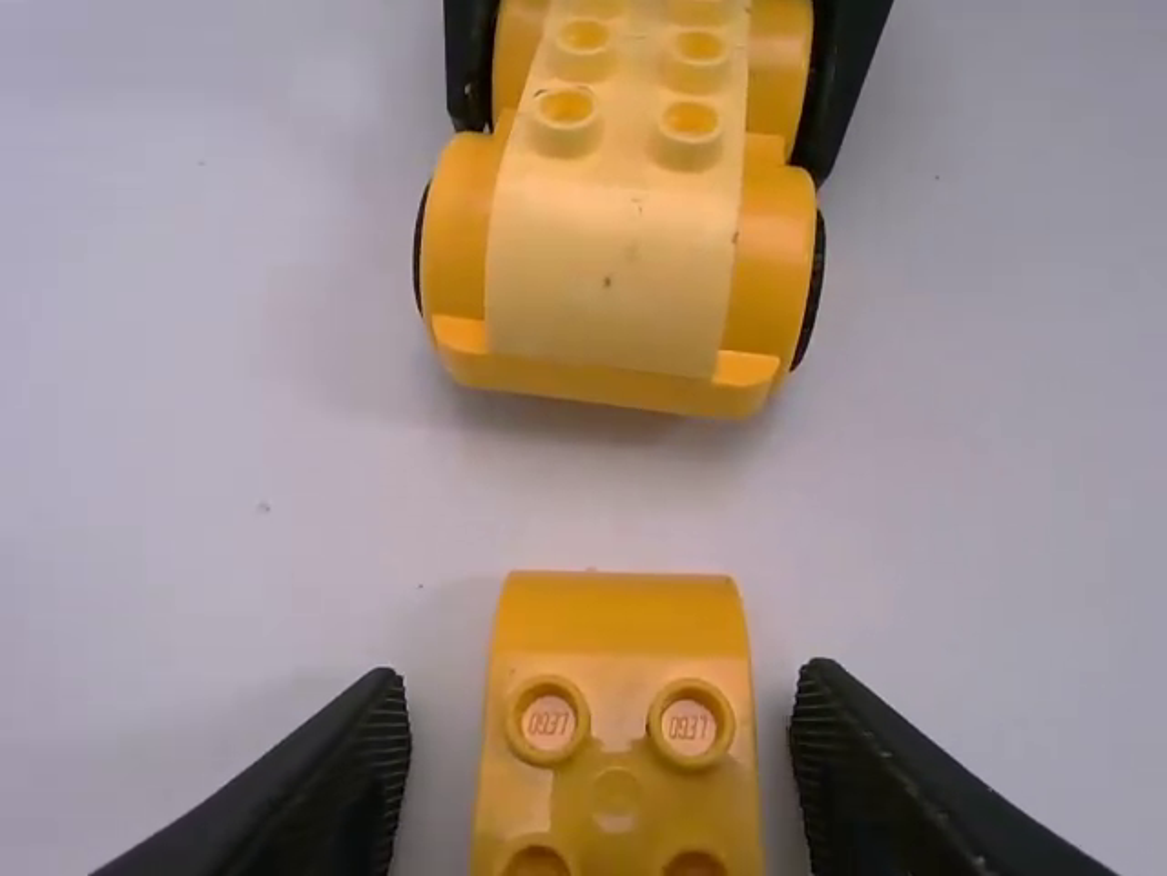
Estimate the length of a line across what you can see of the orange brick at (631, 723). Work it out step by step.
Physical size ≈ 3.1 cm
Edge pixels: (484, 723), (755, 723)
Size in pixels = 755 − 484 = 271 px
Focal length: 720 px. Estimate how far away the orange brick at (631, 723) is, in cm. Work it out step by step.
Depth = focal length × physical size ÷ size in pixels = 720 × 3.1 ÷ 271 = 8.2 cm
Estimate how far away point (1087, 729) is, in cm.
10.1
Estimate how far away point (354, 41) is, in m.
0.182
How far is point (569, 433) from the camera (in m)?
0.125
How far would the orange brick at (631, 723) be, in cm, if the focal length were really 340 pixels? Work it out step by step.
Depth = focal length × physical size ÷ size in pixels = 340 × 3.1 ÷ 271 = 3.9 cm
